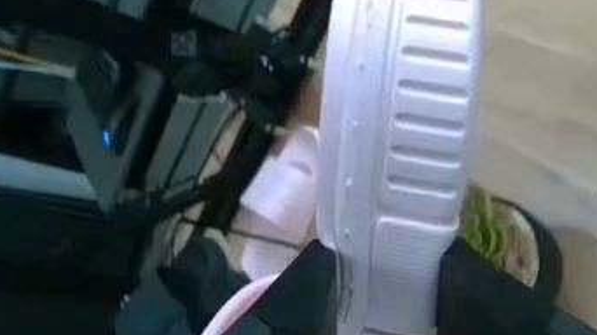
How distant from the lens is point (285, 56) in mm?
827

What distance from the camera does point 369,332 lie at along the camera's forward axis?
10.6 cm

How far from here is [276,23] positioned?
93.5cm

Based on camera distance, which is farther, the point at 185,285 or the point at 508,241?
the point at 185,285

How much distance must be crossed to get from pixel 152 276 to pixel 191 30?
0.339 metres

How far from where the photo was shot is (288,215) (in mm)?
694

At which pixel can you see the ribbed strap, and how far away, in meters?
(423,27), 0.095 meters

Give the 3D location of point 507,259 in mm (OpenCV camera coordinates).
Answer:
(151, 66, 400)

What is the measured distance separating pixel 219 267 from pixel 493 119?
290 mm

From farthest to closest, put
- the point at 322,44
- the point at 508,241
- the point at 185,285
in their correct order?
the point at 322,44 > the point at 185,285 > the point at 508,241

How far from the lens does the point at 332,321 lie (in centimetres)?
8.6

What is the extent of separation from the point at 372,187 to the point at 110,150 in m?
1.233

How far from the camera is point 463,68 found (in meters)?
0.093

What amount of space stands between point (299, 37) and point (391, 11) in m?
0.781

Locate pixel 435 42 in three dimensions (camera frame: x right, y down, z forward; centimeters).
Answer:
(2.3, -2.1, 9.4)

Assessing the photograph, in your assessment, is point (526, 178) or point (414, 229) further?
point (526, 178)

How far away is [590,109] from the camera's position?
17.54 inches

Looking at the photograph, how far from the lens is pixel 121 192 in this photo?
1.201 metres
